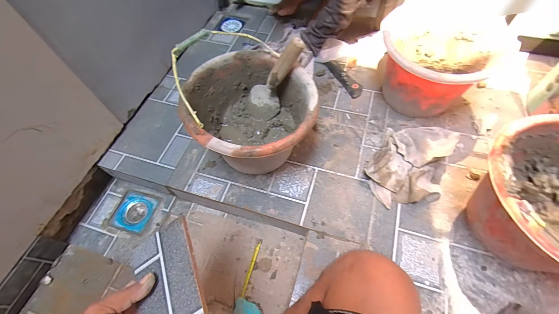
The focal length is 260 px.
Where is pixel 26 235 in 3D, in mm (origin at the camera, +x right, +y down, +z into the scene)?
(-563, 176, 582)

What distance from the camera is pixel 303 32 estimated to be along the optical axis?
848mm

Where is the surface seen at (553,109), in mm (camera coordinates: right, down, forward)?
(663, -114, 634)

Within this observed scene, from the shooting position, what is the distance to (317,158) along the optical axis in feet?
2.226

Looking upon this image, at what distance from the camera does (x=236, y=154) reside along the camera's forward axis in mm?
476

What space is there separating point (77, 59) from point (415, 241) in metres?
0.876

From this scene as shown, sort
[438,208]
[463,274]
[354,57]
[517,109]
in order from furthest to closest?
1. [354,57]
2. [517,109]
3. [438,208]
4. [463,274]

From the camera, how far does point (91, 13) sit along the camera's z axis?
0.645 metres

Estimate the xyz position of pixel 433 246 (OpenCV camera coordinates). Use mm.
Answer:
(324, 189, 550)

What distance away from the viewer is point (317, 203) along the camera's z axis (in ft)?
2.026

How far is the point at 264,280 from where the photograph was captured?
0.611 metres

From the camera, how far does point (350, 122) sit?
2.401 feet

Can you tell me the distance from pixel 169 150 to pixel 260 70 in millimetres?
335

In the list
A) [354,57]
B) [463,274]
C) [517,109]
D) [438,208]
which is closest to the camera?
[463,274]

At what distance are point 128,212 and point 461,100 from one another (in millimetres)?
995

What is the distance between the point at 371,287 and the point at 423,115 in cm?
50.0

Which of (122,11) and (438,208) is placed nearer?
(438,208)

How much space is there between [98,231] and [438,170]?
2.926 feet

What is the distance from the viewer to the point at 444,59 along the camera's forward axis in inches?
29.71

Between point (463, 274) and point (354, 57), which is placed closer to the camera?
point (463, 274)

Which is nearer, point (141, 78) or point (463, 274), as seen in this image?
point (463, 274)

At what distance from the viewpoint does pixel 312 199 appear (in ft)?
2.046

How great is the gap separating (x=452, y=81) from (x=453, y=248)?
34.7 cm
